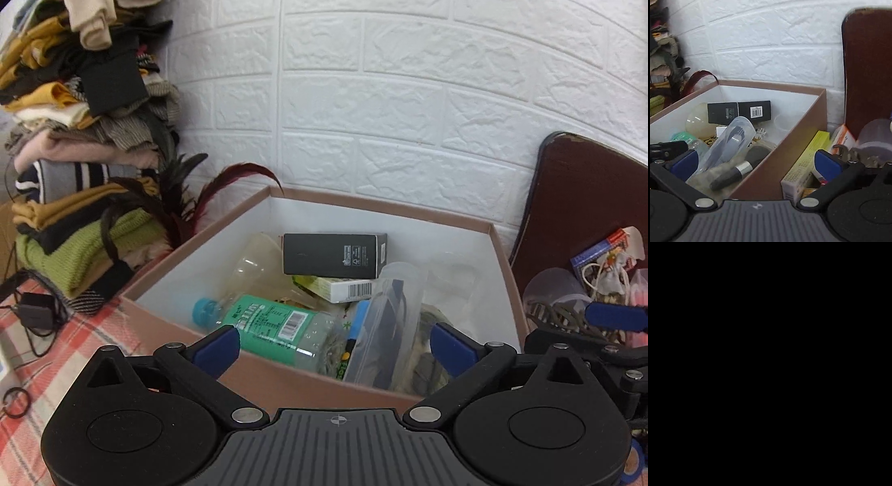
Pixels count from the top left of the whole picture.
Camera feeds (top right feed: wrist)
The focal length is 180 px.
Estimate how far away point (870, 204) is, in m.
0.048
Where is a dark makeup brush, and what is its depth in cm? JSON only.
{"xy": [734, 175], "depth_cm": 23.3}
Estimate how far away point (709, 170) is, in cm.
23.7
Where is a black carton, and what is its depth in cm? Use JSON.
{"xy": [739, 109], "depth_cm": 32.7}
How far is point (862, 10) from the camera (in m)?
0.185
